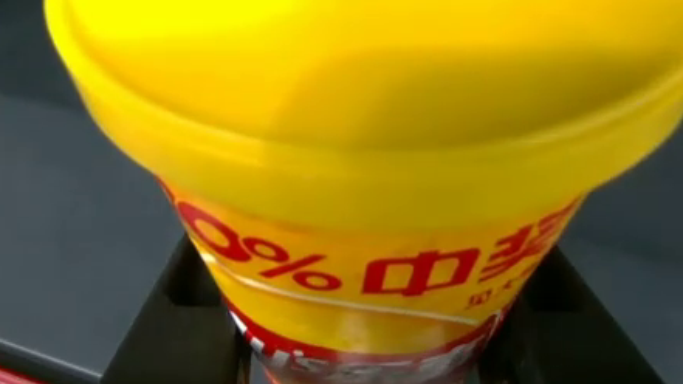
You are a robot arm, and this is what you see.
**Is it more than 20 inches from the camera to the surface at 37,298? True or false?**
false

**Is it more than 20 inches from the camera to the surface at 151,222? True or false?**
false

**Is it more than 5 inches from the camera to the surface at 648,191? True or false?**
true

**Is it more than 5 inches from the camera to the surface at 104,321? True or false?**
true

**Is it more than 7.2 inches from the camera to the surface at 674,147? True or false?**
true

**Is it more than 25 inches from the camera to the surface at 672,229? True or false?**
false

